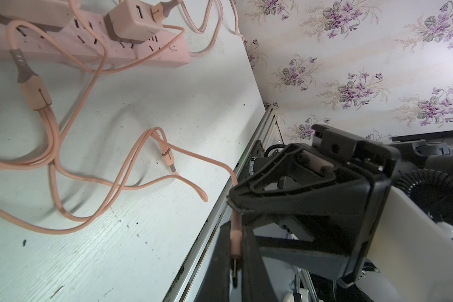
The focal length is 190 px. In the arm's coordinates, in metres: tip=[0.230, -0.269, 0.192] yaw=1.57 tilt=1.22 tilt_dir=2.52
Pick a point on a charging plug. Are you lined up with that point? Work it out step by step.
Charging plug: at (235, 240)
Going straight down, the gripper lands at: (74, 225)
Offset right in the picture ~ -0.012 m, ignoring height (the point only appears right of the landing spot because of the viewpoint)
Offset up in the picture ~ 0.000 m
Picture right, in the arm's axes = (cos(yaw), sin(yaw)) = (cos(1.57), sin(1.57)) = (0.001, 1.000)
Picture up, in the arm's axes = (-sin(yaw), cos(yaw)) = (-1.000, 0.001)
Move = offset right * picture right + offset up * picture up = -0.012 * (0.001, 1.000) + 0.000 * (-1.000, 0.001) = (0.000, -0.012) m
Target = tip + move = (0.230, -0.269) + (0.000, -0.012) = (0.230, -0.281) m
Distance to move = sqrt(0.000**2 + (-0.012)**2) = 0.012 m
Lined up (within 0.02 m)? 0.012 < 0.02, so yes
